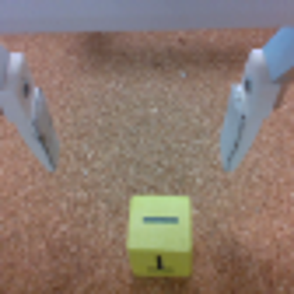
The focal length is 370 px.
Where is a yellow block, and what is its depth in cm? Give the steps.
Location: (162, 236)
Edge pixels: (159, 197), (159, 274)
Span in pixels = 274 − 197 = 77 px
Actual span ≈ 4.4 cm
Distance = focal length × actual span ÷ span in pixels = 370 × 4.4 ÷ 77 = 21.1 cm
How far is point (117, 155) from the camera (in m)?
0.283
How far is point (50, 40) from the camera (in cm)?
38.8
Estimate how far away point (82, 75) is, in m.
0.349
